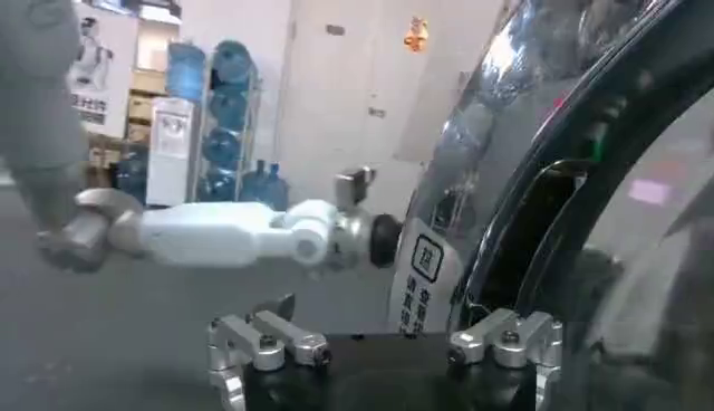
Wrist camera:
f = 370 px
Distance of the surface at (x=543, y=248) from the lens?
0.177 m.
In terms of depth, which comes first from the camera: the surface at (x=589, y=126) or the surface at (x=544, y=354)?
The surface at (x=544, y=354).
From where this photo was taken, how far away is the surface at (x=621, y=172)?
0.180 m.
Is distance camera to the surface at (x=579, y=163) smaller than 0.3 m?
Yes.
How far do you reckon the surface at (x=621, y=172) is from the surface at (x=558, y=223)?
0.045 m.
